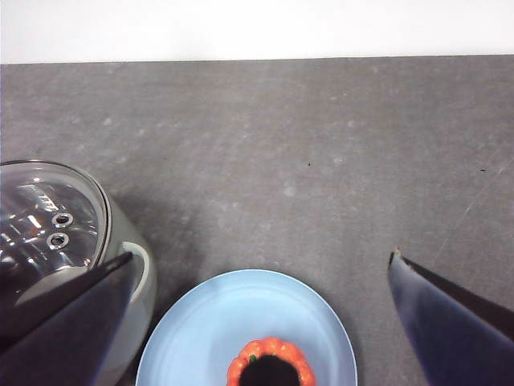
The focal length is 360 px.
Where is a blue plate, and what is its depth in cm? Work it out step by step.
Position in the image: (238, 307)
Edge pixels: (156, 327), (343, 327)
Size in the image = 343 - 156 = 187 px
Real size ≈ 18.2 cm
Distance = focal length · real size / size in the image = 360 · 18.2 / 187 = 35.0 cm
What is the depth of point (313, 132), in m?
0.556
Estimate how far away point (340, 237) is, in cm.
43.0
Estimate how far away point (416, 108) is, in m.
0.561
